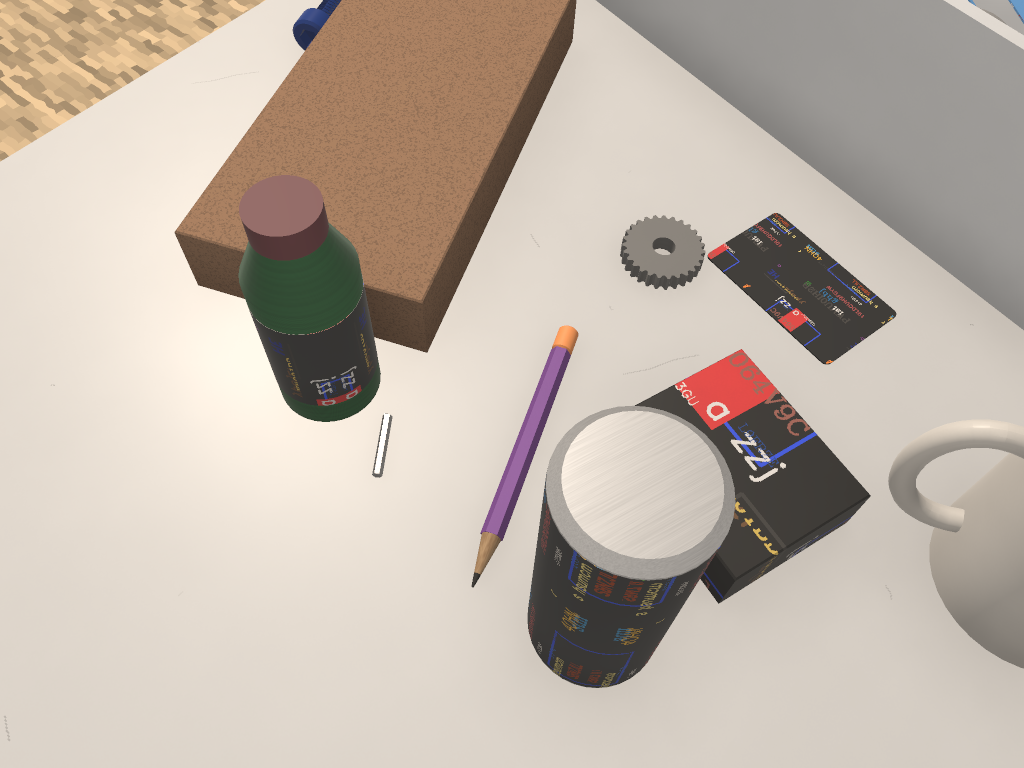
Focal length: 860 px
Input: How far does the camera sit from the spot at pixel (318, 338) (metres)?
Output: approx. 0.343 m
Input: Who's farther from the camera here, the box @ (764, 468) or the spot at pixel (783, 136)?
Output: the spot at pixel (783, 136)
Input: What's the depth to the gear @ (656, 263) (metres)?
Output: approx. 0.442 m
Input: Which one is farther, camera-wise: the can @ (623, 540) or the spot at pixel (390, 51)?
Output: the spot at pixel (390, 51)
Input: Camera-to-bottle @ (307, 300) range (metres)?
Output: approx. 0.326 m
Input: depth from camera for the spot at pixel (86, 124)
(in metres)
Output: approx. 0.497 m
